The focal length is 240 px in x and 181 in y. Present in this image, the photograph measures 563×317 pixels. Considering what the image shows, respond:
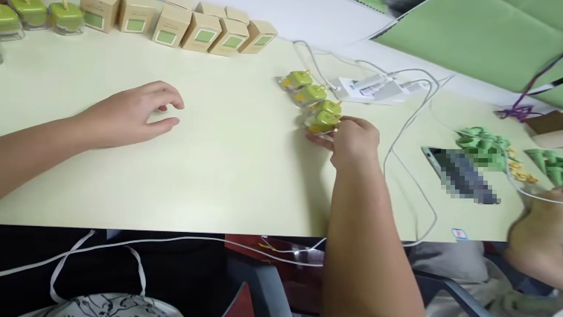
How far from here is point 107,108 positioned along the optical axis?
197mm

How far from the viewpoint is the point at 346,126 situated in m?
0.452

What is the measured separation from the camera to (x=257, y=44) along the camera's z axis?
0.478m

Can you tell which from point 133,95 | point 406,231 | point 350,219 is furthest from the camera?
point 406,231

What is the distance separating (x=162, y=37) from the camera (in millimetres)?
348

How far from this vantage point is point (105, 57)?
292 mm

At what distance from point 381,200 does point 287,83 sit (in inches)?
11.96

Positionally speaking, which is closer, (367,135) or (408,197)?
(367,135)

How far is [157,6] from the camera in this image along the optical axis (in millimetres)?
313

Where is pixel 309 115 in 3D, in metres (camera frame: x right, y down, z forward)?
(0.050, -0.112, 0.521)

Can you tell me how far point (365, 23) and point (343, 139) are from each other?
44.8 centimetres

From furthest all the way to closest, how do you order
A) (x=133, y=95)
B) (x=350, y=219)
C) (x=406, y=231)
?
(x=406, y=231), (x=350, y=219), (x=133, y=95)

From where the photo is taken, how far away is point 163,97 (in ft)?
0.801

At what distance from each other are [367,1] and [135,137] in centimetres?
71.3

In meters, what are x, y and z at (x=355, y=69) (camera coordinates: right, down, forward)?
(0.194, -0.330, 0.775)

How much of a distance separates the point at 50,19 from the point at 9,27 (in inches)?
2.51

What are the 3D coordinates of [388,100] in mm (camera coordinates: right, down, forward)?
(233, -188, 708)

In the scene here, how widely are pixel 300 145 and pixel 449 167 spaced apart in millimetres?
429

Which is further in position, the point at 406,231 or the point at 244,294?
the point at 406,231

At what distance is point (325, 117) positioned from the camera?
0.487m

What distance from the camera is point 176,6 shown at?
0.333 metres

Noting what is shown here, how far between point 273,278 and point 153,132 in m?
0.407
